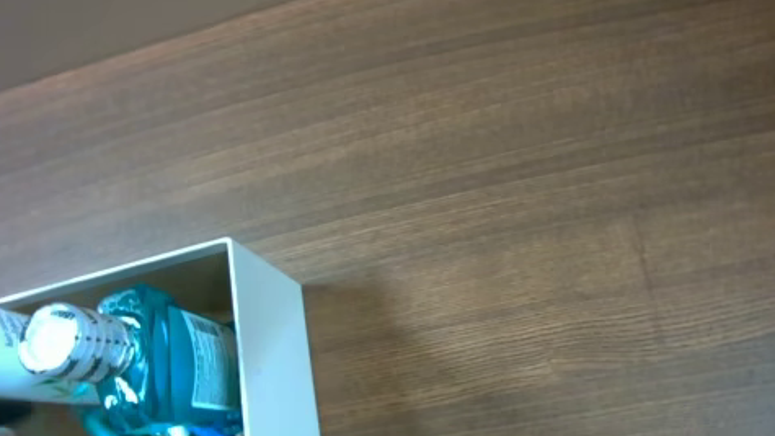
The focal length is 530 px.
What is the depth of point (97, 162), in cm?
47.1
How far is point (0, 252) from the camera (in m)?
0.46
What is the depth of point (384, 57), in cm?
45.4
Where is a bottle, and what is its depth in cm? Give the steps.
Position in the image: (142, 348)
Endpoints: (121, 291), (135, 432)
Apparent size = sqrt((135 - 121)**2 + (432 - 291)**2) = 142 px
Real size ~ 7.0 cm
Distance = focal length * real size / apparent size = 530 * 7.0 / 142 = 26.1 cm
